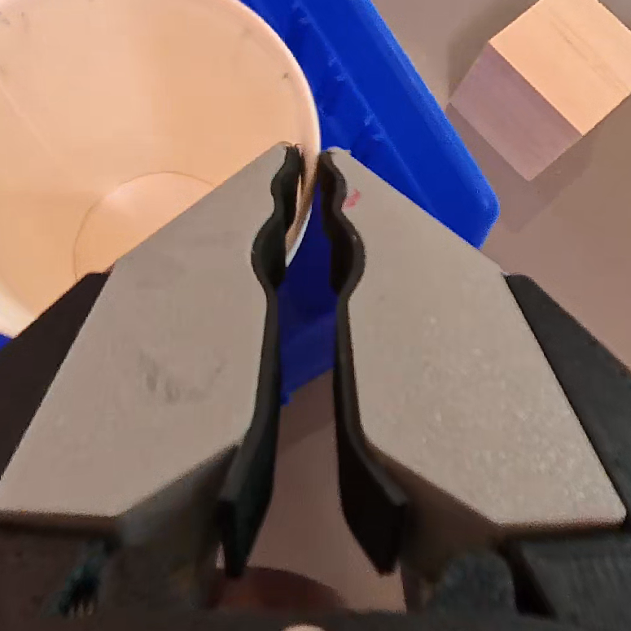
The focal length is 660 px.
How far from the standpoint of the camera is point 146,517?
68 millimetres

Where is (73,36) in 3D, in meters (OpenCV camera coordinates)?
(-0.059, -0.068, 0.149)

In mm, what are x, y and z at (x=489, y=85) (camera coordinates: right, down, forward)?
(71, -95, 256)

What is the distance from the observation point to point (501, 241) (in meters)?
0.280

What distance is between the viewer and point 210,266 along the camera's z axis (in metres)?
0.097

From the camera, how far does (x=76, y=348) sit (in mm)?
84

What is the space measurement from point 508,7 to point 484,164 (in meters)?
0.085

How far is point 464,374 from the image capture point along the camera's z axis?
0.082m

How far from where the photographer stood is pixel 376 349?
8.5cm

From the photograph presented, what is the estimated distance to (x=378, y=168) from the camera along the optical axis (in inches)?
8.35

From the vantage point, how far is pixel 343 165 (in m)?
0.118

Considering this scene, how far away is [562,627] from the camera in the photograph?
58mm

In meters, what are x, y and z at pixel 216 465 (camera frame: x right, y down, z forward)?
(-0.011, 0.015, 0.072)
